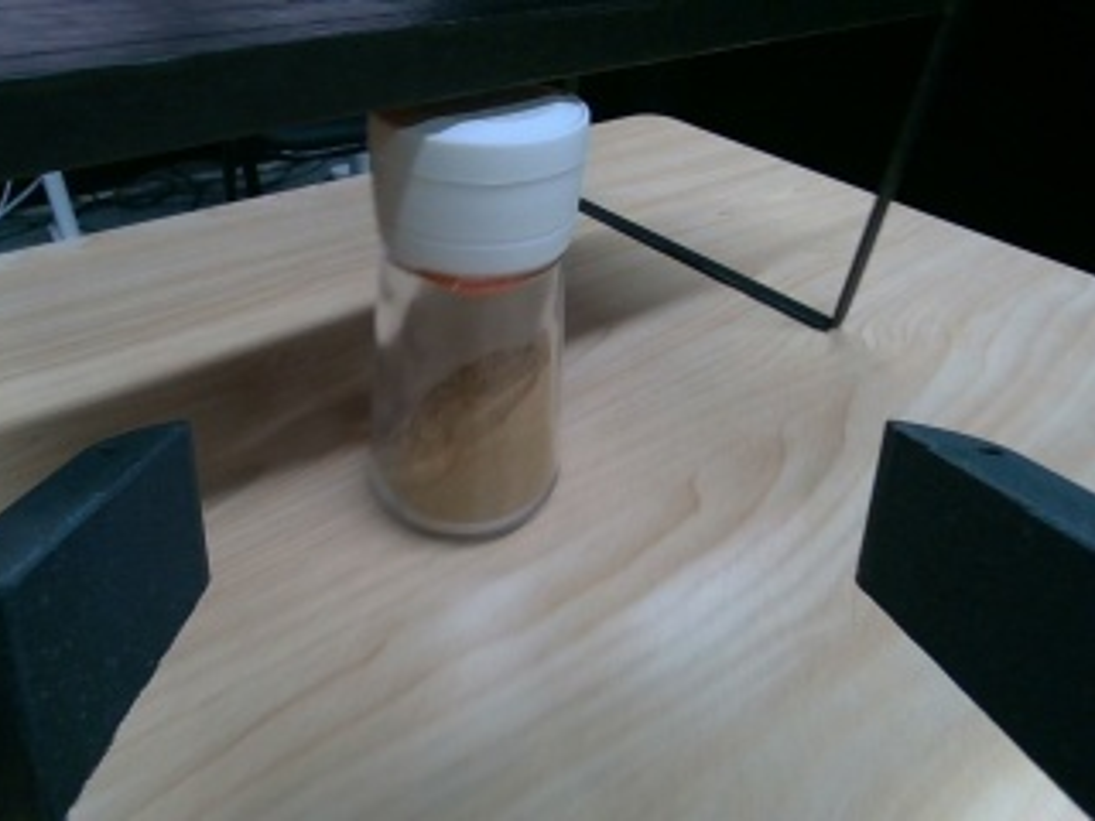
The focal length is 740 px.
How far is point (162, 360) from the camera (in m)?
0.376
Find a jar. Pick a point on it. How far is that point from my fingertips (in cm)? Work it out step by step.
Where the fingertips would meet: pixel (522, 453), depth: about 11.2 cm
Jar: pixel (467, 323), depth: about 24.1 cm
Ahead = object depth - fingertip depth = 24.1 - 11.2 = 12.9 cm
Right of the fingertips: about -0.6 cm
Down from the fingertips: about -3.5 cm
Total distance = sqrt(ahead^2 + right^2 + down^2) = sqrt(12.9^2 + (-0.6)^2 + (-3.5)^2) = 13.4 cm
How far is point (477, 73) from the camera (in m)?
0.201
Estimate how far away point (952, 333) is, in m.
0.432
